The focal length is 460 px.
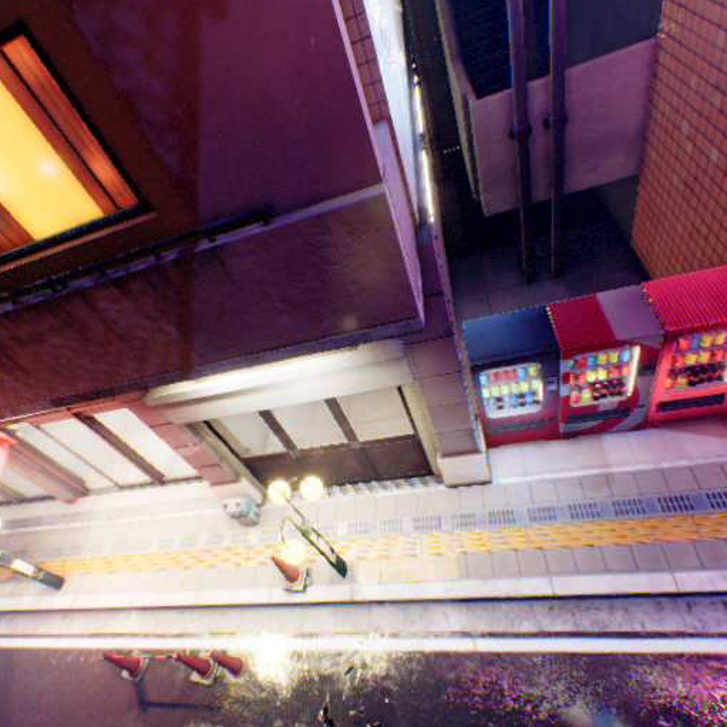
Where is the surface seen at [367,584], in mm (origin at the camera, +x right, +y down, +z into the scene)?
(44, 3319, 6611)

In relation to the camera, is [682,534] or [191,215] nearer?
[191,215]

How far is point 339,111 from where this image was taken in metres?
2.74

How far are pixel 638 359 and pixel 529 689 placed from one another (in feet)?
14.0

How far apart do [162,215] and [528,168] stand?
21.1 ft

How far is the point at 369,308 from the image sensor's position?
3.61 metres

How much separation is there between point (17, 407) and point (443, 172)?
361 inches

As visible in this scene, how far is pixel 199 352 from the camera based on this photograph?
13.1ft

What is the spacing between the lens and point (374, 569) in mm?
6726

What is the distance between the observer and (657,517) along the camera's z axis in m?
6.19

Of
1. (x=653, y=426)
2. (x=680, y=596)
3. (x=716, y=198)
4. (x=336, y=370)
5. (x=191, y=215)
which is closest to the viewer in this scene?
(x=191, y=215)

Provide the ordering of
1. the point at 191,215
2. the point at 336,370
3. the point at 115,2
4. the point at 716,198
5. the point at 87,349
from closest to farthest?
the point at 115,2 → the point at 87,349 → the point at 191,215 → the point at 336,370 → the point at 716,198

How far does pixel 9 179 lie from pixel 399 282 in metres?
4.69

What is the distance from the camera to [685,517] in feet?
20.0

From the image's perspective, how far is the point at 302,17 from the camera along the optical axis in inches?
95.8

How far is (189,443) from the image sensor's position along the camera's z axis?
6.75 metres

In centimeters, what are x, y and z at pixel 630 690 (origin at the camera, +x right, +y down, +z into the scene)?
(304, 376, 519)

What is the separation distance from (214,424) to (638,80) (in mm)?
8538

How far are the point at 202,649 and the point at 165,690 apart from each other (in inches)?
30.2

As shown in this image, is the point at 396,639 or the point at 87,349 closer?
the point at 87,349

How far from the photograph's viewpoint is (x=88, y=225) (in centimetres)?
482

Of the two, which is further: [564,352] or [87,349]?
[564,352]

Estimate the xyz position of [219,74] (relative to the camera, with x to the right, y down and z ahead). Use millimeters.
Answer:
(-813, -1595, 2605)
